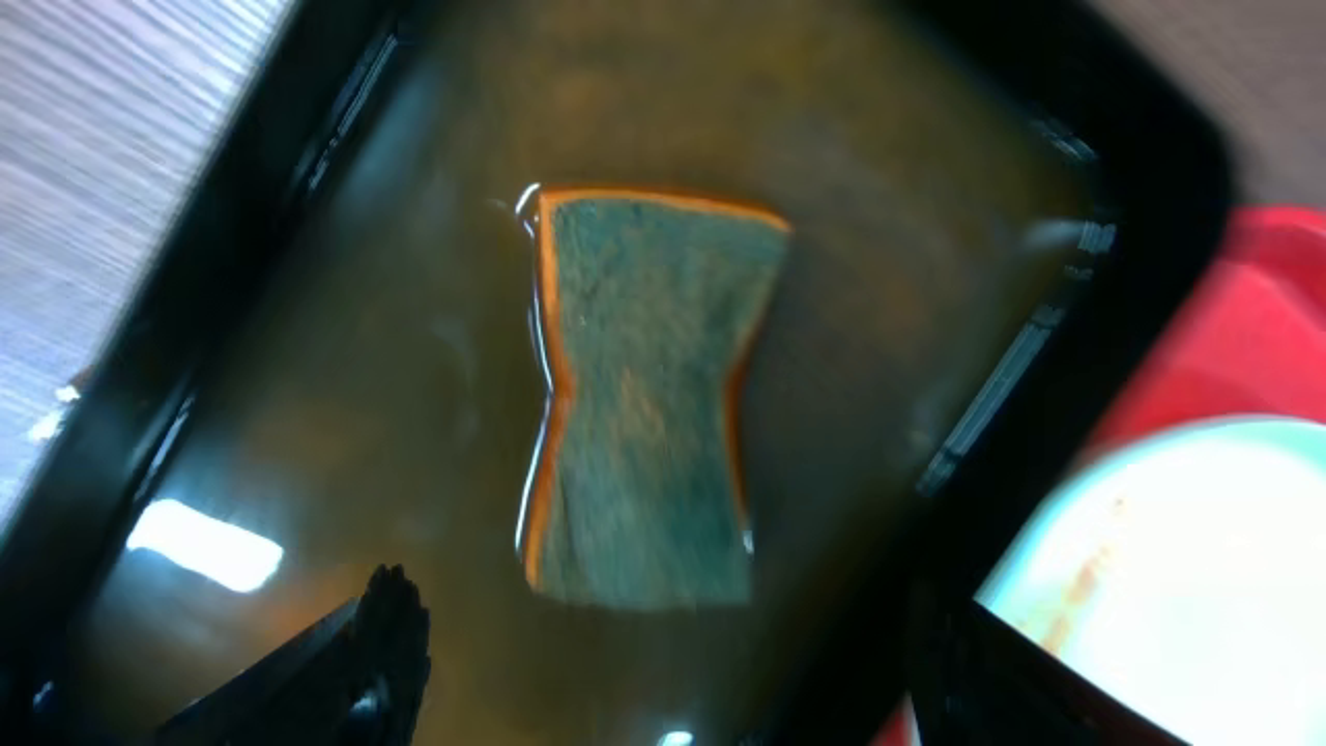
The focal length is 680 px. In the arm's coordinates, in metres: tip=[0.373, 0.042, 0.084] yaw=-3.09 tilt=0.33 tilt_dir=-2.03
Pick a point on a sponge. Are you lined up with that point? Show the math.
Sponge: pixel (659, 262)
Where the gripper would land: (617, 481)
Gap right in the picture ~ 0.009 m
Gap up in the picture ~ 0.049 m
Picture right, in the arm's axes = (cos(yaw), sin(yaw)) = (cos(-3.09), sin(-3.09)) = (-0.999, -0.052)
Picture up, in the arm's axes = (-sin(yaw), cos(yaw)) = (0.052, -0.999)
Move = gap right * picture right + gap up * picture up = 0.009 * (-0.999, -0.052) + 0.049 * (0.052, -0.999) = (-0.006, -0.049) m
Goal = tip + move = (0.373, 0.042) + (-0.006, -0.049) = (0.367, -0.007) m
Length of the move = sqrt((-0.006)**2 + (-0.049)**2) = 0.049 m
Lined up (within 0.02 m)? 0.049 >= 0.02, so no
